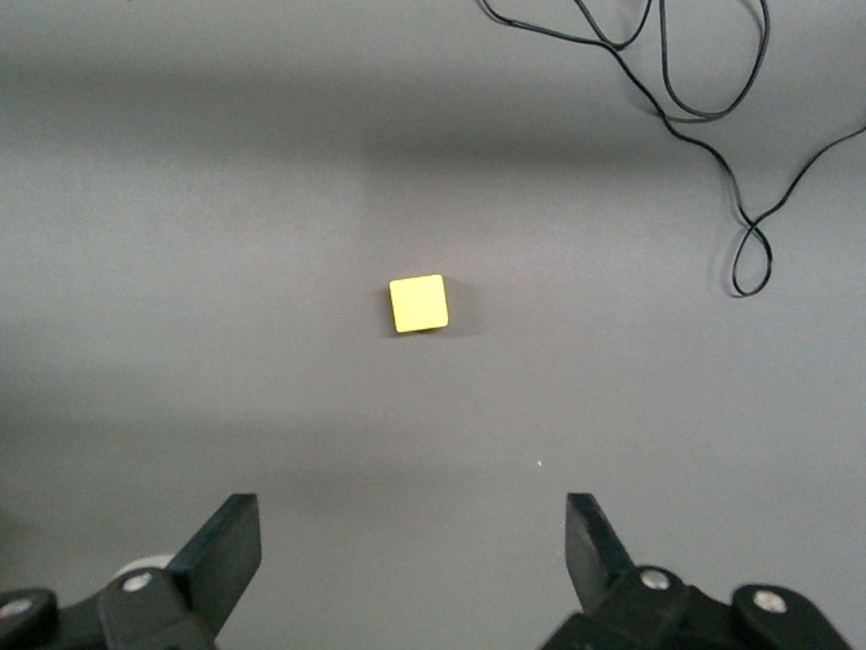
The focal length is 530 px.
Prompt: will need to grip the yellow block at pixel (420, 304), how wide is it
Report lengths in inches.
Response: Just about 2.1 in.

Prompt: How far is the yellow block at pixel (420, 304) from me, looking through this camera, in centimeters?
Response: It's roughly 50.8 cm from the lens.

